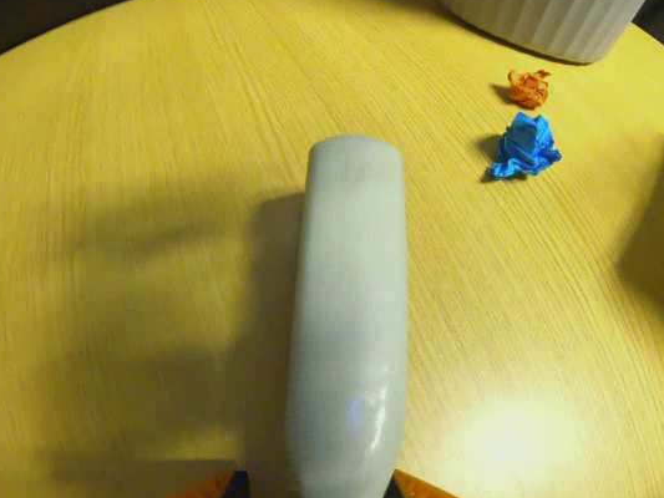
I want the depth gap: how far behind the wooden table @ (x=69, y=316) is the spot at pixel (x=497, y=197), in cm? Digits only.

4.3

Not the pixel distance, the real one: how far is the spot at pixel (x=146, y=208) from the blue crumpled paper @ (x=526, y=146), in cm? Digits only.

19.8

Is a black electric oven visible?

nope

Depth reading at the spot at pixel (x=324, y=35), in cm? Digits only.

27.1

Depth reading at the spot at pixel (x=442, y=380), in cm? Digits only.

15.0

